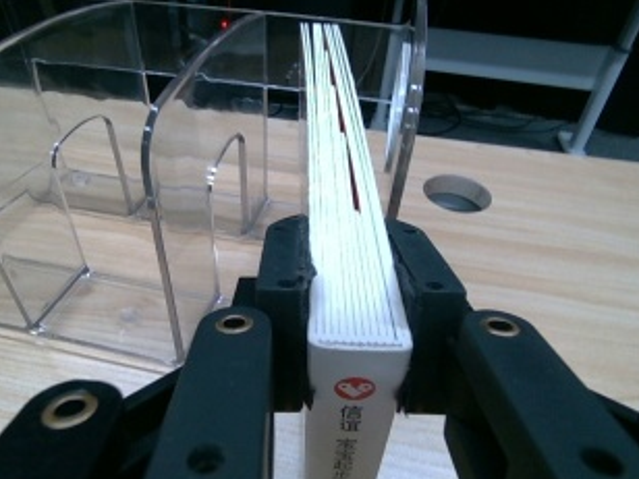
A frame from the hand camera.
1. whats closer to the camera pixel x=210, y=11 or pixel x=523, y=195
Pixel x=210, y=11
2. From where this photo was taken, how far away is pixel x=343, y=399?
~83 mm
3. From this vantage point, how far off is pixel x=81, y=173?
~330 mm
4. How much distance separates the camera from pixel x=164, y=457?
~48 mm
